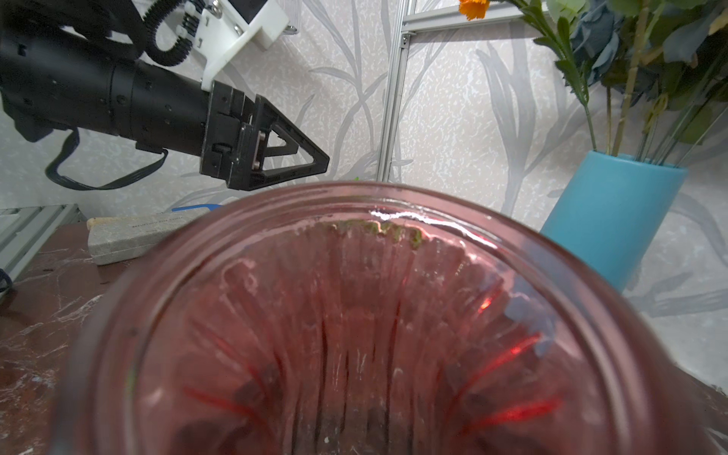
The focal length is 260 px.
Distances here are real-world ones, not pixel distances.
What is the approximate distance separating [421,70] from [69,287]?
0.770 metres

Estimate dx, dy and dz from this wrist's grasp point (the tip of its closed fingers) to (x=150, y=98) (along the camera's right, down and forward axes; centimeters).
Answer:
(-14.5, -13.9, 9.0)

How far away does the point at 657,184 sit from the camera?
21.9 centimetres

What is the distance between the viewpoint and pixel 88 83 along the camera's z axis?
168mm

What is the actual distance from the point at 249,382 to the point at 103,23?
0.737ft

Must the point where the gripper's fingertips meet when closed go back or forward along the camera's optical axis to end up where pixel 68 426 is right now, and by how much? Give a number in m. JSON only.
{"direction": "back", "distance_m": 0.044}

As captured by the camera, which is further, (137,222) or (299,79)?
(299,79)

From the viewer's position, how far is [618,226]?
0.238m

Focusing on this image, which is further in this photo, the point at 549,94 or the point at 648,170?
the point at 549,94

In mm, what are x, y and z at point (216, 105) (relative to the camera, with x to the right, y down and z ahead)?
(-99, -83, 183)

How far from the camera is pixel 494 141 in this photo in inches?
20.55

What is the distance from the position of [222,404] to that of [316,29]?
702 mm

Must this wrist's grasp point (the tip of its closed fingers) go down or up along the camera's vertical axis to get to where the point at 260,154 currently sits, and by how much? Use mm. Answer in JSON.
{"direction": "up", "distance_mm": 105}

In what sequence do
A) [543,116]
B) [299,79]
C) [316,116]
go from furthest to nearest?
[316,116], [299,79], [543,116]

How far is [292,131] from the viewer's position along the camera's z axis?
206 mm

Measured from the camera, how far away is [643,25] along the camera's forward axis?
0.185 meters

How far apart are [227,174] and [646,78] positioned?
0.406 m

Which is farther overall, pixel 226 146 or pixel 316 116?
pixel 316 116

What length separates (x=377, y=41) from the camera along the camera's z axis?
65.9cm

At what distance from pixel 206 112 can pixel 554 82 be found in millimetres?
520

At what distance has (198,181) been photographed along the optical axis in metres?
0.598

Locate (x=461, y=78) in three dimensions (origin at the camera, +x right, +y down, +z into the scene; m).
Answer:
(0.236, -0.310, 0.562)

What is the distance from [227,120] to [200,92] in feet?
0.130

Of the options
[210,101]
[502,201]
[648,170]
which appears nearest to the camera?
[210,101]

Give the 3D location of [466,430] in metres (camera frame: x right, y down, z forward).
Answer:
(0.032, 0.053, 0.072)

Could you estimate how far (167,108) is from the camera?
0.622 feet

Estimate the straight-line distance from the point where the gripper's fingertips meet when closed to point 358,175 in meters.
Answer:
0.738
